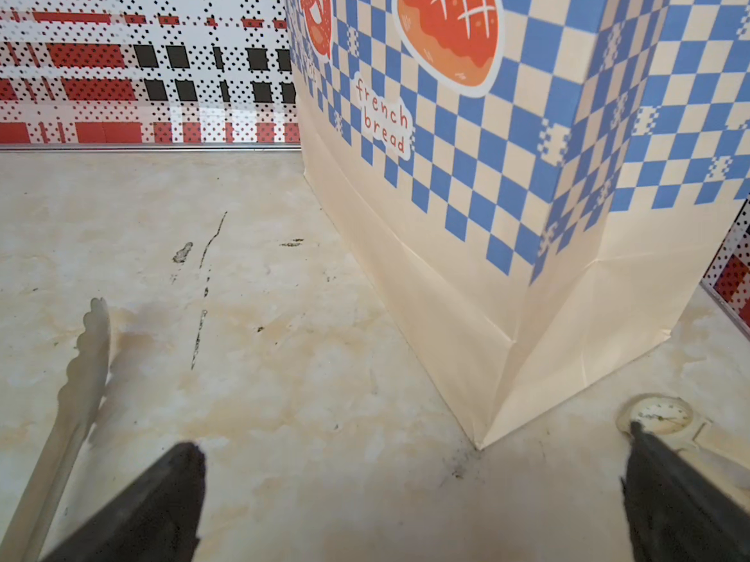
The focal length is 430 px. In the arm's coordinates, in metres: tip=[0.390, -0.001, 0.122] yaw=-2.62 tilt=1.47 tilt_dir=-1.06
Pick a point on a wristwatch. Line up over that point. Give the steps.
Wristwatch: pixel (668, 417)
Where the gripper would land: below the image
Offset right in the image ~ 0.134 m
Offset up in the image ~ 0.078 m
Image right, in the arm's axes = (cos(yaw), sin(yaw)) = (cos(-2.62), sin(-2.62)) = (-0.867, -0.498)
Image up, in the arm's axes = (-sin(yaw), cos(yaw)) = (0.498, -0.867)
Move = offset right * image right + offset up * image up = 0.134 * (-0.867, -0.498) + 0.078 * (0.498, -0.867) = (-0.077, -0.134) m
Target = tip + move = (0.390, -0.001) + (-0.077, -0.134) = (0.313, -0.135) m
Distance to move = sqrt((-0.077)**2 + (-0.134)**2) = 0.155 m
Already lined up (within 0.02 m)? 0.155 >= 0.02, so no
